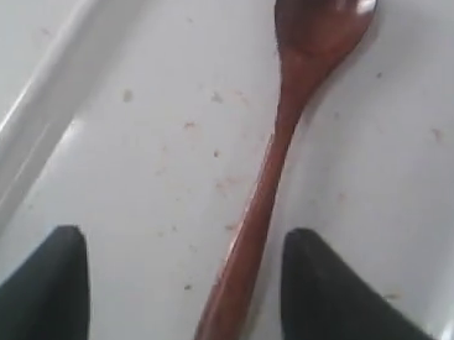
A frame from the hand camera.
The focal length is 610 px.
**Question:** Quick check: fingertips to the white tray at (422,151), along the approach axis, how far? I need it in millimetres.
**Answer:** Approximately 129 millimetres.

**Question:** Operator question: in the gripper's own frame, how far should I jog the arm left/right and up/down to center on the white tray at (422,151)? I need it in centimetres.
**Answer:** Right 9.9 centimetres; down 2.1 centimetres.

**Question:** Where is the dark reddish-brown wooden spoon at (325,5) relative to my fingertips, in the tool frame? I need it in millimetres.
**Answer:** Right 61 millimetres; up 35 millimetres; forward 150 millimetres.

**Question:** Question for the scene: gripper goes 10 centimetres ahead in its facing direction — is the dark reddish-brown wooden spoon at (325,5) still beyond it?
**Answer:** Yes.

